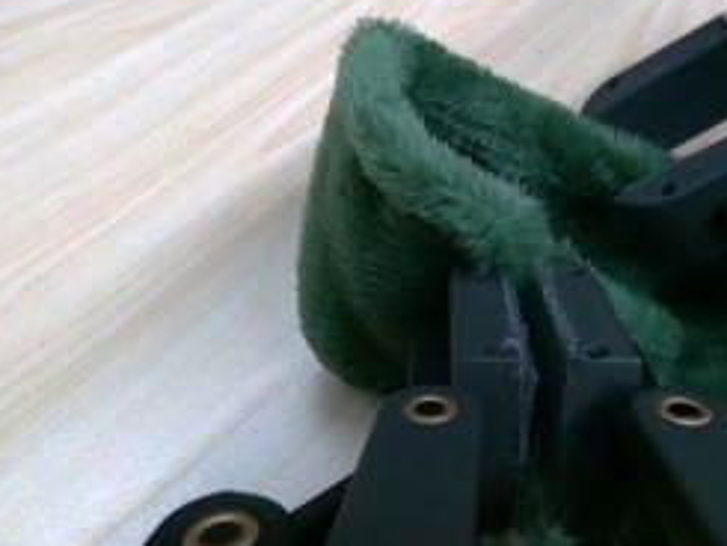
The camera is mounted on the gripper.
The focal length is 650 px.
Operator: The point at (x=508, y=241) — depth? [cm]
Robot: around 9.2 cm
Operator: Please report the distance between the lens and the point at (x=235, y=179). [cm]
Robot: around 19.2 cm
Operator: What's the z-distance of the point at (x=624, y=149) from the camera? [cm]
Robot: around 12.7 cm
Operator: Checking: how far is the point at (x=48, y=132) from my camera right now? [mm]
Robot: around 199 mm
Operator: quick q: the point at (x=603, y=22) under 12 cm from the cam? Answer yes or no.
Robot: no
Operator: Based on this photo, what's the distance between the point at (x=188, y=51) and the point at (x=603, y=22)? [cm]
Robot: around 15.1 cm
